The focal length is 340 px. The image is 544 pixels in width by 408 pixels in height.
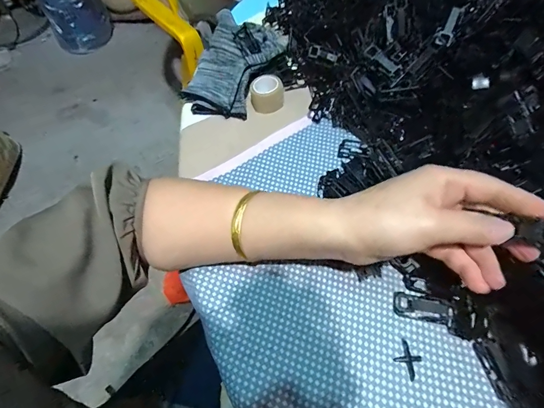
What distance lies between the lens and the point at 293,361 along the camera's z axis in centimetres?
25.7

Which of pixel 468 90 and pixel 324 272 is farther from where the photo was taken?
pixel 468 90

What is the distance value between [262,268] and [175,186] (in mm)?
102

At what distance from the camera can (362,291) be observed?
0.926ft

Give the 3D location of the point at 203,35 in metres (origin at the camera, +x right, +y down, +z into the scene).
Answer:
(-0.085, -0.210, 0.423)

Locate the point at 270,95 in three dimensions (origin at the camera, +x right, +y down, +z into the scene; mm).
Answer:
(-2, -121, 379)

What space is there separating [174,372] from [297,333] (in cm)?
31.1

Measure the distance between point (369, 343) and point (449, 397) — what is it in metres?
0.063

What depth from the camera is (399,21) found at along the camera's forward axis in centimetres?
34.4

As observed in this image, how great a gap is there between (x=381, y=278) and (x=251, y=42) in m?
0.299

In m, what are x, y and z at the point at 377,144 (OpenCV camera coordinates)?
(0.108, -0.061, 0.347)

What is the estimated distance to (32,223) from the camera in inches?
9.97

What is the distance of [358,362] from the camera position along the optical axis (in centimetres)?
25.5

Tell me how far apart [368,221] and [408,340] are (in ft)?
0.389

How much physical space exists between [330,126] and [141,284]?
25.4 centimetres

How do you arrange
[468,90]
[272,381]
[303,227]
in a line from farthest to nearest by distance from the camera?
1. [468,90]
2. [272,381]
3. [303,227]

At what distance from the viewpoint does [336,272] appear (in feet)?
0.961

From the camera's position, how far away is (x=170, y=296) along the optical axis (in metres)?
1.083

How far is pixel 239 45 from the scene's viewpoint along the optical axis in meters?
0.409

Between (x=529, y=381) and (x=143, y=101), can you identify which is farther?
(x=143, y=101)

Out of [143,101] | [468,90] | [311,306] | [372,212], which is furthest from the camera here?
[143,101]

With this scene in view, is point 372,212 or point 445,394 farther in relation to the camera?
point 445,394

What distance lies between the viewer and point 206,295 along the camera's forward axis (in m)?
0.290
